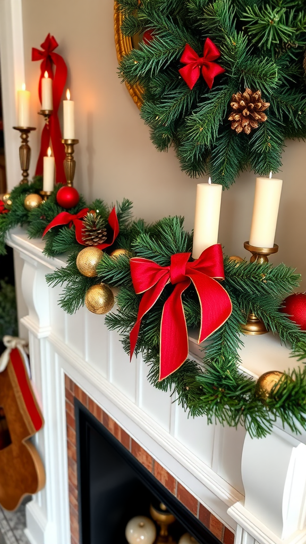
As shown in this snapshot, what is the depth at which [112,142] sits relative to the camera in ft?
3.65

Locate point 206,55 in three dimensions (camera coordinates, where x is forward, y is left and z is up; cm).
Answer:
(62, -8, 33)

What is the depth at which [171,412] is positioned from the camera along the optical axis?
859mm

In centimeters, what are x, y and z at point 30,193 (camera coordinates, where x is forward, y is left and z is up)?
(128, 38, 24)

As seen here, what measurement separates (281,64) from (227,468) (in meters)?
0.68

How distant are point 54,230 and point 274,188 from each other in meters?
0.61

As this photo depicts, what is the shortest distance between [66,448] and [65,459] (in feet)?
0.15

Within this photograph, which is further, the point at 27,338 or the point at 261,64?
the point at 27,338

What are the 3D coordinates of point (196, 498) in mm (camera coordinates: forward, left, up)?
(851, -91, -470)

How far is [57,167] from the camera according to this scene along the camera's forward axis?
1.33 m

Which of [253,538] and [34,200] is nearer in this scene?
[253,538]

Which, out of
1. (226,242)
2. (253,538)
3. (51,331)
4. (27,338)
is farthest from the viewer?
(27,338)

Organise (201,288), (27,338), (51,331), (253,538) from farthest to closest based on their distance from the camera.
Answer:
(27,338) > (51,331) > (253,538) > (201,288)

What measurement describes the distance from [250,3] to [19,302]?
5.18ft

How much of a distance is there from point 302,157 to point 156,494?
840 millimetres

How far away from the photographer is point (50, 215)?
3.52ft

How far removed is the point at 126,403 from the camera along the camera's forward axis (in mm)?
994

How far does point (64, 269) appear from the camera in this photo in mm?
817

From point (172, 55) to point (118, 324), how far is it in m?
0.45

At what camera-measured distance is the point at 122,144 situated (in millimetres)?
1078

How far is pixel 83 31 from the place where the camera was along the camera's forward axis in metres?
1.15

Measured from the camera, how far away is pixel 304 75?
58cm

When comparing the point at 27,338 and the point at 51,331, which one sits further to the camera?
the point at 27,338
